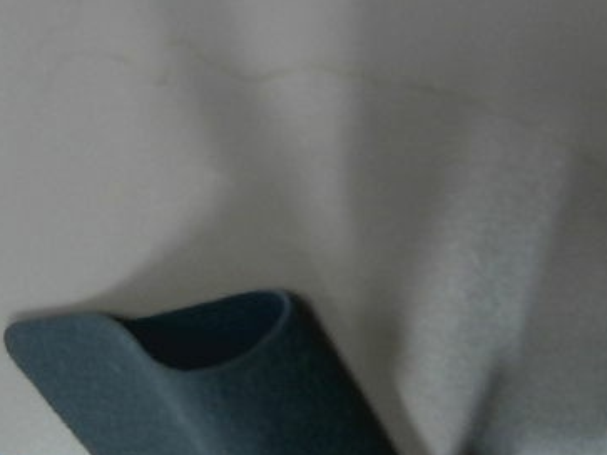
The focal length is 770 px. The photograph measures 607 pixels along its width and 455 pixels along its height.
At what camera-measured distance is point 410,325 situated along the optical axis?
0.14 metres

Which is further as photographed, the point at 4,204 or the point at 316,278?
the point at 4,204

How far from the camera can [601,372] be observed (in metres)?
0.13

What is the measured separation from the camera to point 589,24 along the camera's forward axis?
0.328 ft

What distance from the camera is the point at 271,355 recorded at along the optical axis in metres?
0.15

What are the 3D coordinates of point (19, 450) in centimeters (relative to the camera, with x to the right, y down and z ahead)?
(-8.5, 6.7, 23.2)

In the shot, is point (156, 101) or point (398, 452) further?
point (398, 452)

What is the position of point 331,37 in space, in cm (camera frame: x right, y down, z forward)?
(0.4, -2.8, 11.6)

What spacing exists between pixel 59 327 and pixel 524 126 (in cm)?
11.9

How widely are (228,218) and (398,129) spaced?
0.134 ft

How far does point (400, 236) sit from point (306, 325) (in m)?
0.03

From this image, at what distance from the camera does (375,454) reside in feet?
0.52

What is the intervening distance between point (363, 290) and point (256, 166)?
3.0 centimetres

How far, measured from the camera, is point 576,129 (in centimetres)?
10.9

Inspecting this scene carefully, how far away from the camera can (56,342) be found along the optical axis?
18.6cm

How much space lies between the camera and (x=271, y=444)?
5.91 inches

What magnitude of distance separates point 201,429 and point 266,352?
23mm

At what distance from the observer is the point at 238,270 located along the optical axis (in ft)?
0.50

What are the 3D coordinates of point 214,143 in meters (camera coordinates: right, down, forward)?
(-0.016, -0.015, 0.136)

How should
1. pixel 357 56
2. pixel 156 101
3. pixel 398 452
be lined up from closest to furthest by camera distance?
pixel 357 56, pixel 156 101, pixel 398 452

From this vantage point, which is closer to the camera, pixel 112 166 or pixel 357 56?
pixel 357 56

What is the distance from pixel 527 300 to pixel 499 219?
1.6 centimetres

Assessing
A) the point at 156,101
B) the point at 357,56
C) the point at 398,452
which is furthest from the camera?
the point at 398,452
